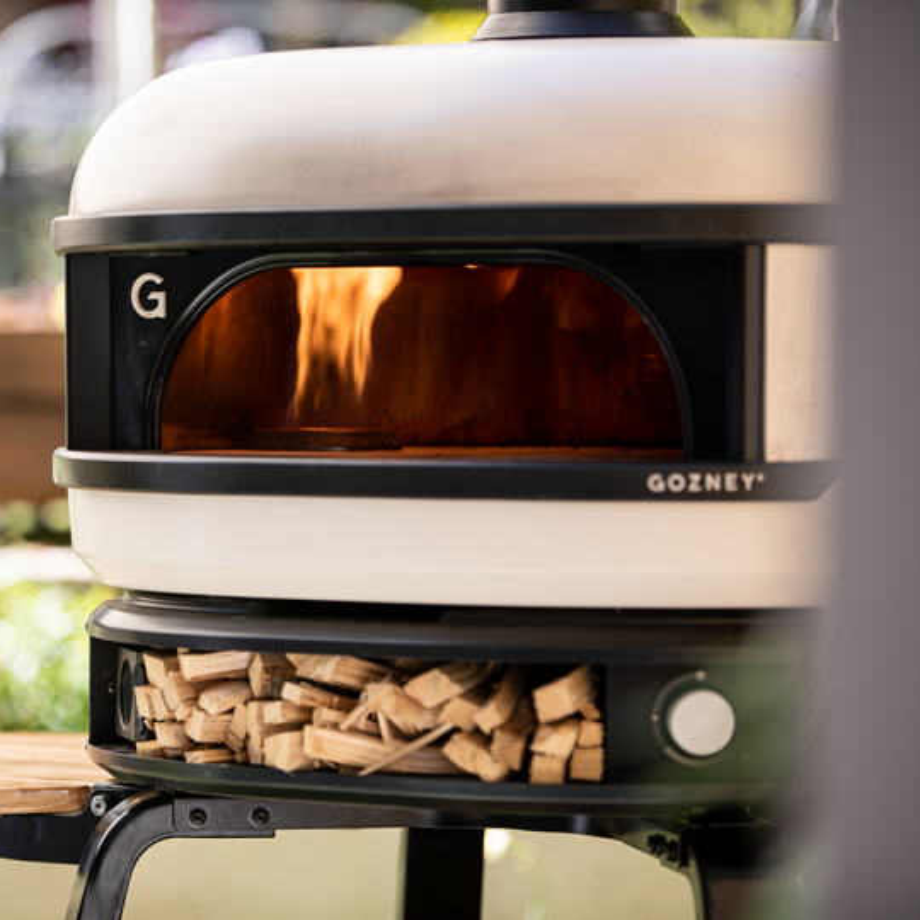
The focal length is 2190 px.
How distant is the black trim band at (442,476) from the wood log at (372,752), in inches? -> ~8.1 in
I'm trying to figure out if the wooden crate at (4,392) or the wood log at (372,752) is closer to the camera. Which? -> The wood log
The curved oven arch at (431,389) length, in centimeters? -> ~43.8 cm
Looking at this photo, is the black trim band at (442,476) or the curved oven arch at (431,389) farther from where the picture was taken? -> The curved oven arch
